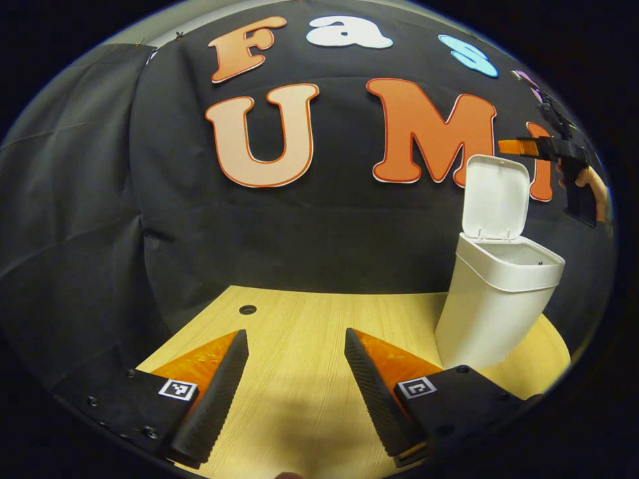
| depth of point (292, 337) | 0.47 metres. |
| point (310, 364) vs point (289, 158) nearer | Point (310, 364). |
| camera depth of point (302, 348) | 0.43 metres. |
| distance point (289, 158) to point (310, 364) | 0.55 metres. |
| point (425, 134) depth | 0.40 metres. |
| point (269, 88) depth (from camera) | 0.42 metres. |
